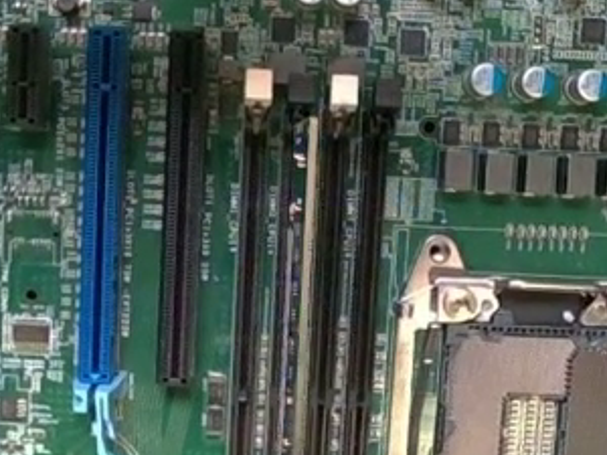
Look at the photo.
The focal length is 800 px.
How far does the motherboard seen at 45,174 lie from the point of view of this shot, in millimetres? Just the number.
204
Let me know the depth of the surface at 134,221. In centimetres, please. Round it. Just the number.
21
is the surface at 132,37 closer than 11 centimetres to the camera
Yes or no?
no
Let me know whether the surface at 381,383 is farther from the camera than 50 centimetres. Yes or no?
no
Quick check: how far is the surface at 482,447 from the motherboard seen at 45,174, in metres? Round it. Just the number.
0.14
